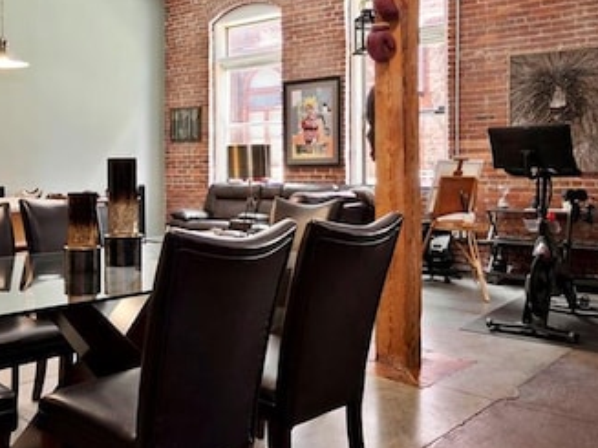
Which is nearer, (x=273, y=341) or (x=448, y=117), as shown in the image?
(x=273, y=341)

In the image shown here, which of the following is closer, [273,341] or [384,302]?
[273,341]

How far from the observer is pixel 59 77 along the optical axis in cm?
743

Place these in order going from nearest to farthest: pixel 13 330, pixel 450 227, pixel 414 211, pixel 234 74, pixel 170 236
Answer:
1. pixel 170 236
2. pixel 13 330
3. pixel 414 211
4. pixel 450 227
5. pixel 234 74

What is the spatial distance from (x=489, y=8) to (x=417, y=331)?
169 inches

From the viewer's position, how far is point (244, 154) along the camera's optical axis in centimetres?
681

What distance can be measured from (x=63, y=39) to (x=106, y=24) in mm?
777

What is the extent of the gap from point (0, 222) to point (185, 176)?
586 cm

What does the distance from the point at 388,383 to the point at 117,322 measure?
1.57 meters

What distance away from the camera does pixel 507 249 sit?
663cm

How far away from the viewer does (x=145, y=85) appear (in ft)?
28.4

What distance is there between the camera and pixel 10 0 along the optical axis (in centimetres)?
675

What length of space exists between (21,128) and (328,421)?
5.67 m

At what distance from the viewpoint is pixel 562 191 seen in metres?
6.39

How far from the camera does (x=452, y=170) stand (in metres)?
6.39

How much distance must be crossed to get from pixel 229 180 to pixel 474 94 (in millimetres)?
2917

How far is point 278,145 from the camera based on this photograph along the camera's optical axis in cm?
815

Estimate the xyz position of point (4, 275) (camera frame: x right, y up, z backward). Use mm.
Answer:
(-1139, -202, -2313)

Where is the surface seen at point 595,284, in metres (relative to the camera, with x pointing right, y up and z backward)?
(2.56, -0.51, -6.10)

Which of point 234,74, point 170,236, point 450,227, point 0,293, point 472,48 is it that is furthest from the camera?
point 234,74

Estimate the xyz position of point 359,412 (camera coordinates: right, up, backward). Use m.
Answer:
(0.19, -0.63, -2.25)

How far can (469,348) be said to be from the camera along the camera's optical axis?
13.9 feet

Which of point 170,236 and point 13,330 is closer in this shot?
point 170,236
